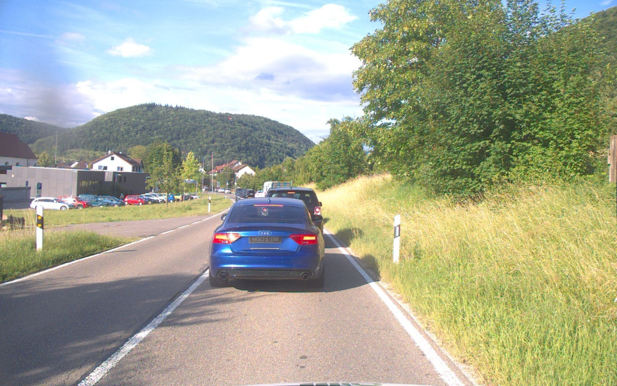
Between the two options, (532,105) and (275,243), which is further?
(532,105)

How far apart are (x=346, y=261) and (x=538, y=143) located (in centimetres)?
1040

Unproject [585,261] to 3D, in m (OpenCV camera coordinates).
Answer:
(3.67, 0.92, 7.00)

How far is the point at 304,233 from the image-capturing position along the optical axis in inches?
299

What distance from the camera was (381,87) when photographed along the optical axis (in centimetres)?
2550

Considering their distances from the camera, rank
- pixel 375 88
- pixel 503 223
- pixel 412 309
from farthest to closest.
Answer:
pixel 375 88 > pixel 503 223 > pixel 412 309

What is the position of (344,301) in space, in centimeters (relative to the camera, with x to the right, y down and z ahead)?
(43, 150, 733)

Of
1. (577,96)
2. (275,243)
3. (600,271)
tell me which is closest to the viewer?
(600,271)

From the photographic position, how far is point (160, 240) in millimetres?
15580

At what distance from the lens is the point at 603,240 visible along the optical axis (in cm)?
735

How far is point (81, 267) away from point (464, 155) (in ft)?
43.8

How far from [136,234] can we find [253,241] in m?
12.3

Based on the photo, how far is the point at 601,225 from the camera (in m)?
8.01

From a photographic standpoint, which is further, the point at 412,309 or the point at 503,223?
the point at 503,223

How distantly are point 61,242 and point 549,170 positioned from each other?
548 inches

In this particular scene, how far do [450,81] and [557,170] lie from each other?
4.57 m

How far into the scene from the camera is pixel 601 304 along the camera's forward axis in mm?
5829

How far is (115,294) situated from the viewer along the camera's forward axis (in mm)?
7514

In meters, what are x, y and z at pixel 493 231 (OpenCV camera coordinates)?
(3.40, 0.75, 9.78)

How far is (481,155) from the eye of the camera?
19064mm

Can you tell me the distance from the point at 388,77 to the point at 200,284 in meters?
18.5

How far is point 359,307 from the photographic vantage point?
274 inches

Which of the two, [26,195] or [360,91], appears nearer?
[360,91]
